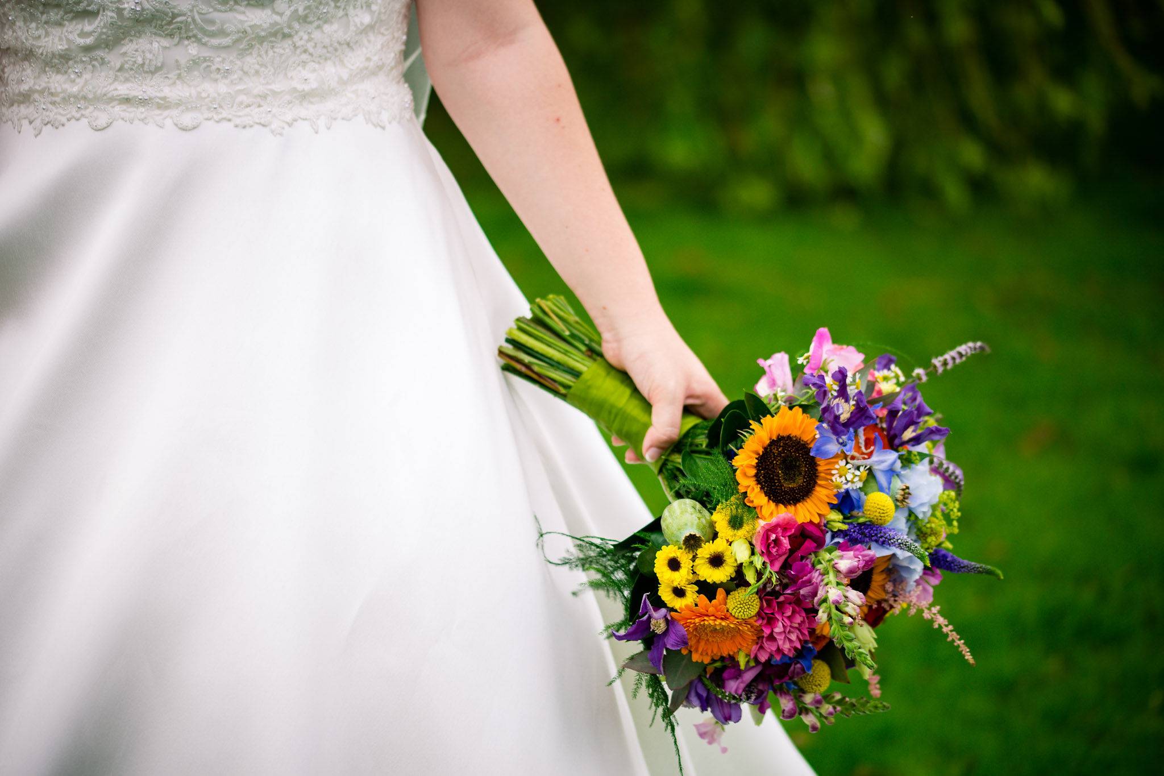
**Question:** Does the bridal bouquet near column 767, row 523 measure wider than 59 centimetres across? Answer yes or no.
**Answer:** No.

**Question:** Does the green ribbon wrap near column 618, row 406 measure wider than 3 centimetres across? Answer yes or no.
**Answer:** Yes.

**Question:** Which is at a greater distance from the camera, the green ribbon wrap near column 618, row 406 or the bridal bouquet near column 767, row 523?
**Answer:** the green ribbon wrap

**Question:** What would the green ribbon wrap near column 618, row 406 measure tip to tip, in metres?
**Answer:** Maybe 0.102 metres.

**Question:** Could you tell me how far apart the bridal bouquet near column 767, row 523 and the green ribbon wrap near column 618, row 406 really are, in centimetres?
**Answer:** I'd say 20.0 centimetres.

